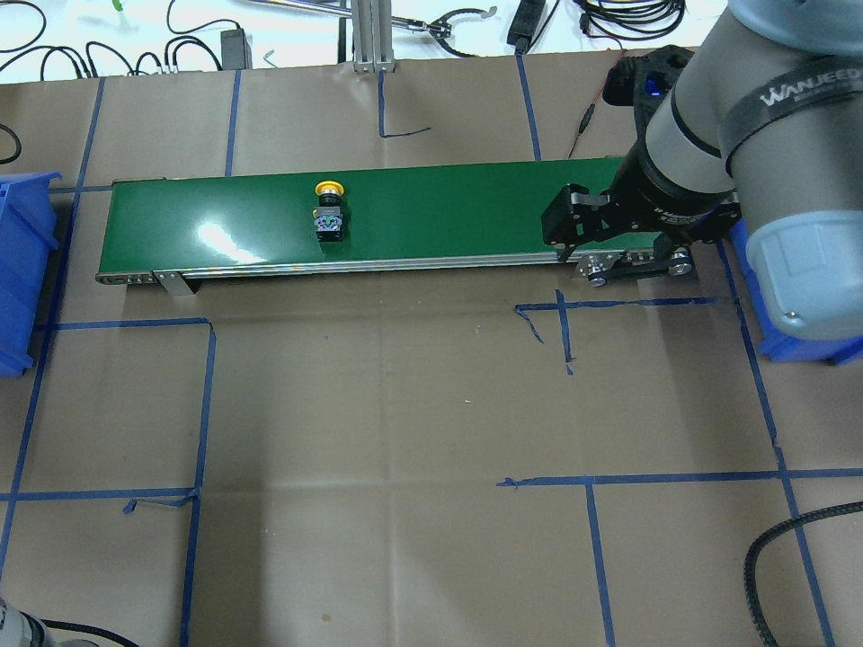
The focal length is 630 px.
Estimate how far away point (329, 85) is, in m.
1.071
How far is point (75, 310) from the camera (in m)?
0.912
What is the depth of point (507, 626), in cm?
71.3
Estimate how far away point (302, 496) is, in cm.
79.0
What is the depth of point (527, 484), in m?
0.777
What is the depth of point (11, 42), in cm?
127.9
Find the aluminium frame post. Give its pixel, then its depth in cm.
(372, 22), 97.8 cm
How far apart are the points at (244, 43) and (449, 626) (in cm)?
106.7
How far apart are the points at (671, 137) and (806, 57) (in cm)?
10.3
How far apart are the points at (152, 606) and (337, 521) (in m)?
0.238
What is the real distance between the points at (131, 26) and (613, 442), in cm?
119.1
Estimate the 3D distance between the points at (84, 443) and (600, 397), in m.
0.682
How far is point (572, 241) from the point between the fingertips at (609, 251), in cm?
7.0
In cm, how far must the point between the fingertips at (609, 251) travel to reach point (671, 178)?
18.0
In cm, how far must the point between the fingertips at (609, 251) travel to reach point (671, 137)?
20.5
